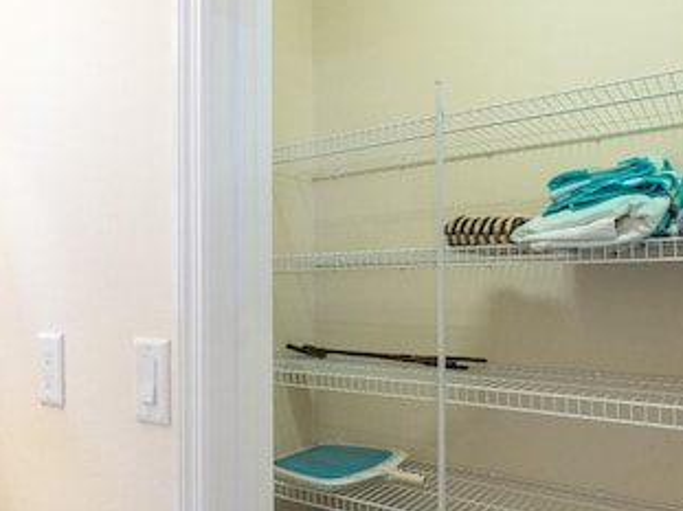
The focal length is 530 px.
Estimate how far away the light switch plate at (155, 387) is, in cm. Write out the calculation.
Edge pixels: (152, 338), (154, 425)
True size ~ 12.6 cm
Size in pixels = sqrt((154 - 152)**2 + (425 - 338)**2) = 87 px
Distance = focal length * true size / size in pixels = 530 * 12.6 / 87 = 76.8 cm
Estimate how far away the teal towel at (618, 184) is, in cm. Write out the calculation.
Edge pixels: (546, 186), (678, 182)
True size ~ 25.8 cm
Size in pixels = sqrt((678 - 546)**2 + (186 - 182)**2) = 132 px
Distance = focal length * true size / size in pixels = 530 * 25.8 / 132 = 103.6 cm
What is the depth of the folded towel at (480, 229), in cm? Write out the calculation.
Edge pixels: (444, 225), (523, 225)
True size ~ 19.1 cm
Size in pixels = 523 - 444 = 79 px
Distance = focal length * true size / size in pixels = 530 * 19.1 / 79 = 128.1 cm
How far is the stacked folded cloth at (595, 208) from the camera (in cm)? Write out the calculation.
Edge pixels: (513, 232), (677, 197)
True size ~ 32.3 cm
Size in pixels = sqrt((677 - 513)**2 + (232 - 197)**2) = 168 px
Distance = focal length * true size / size in pixels = 530 * 32.3 / 168 = 101.9 cm
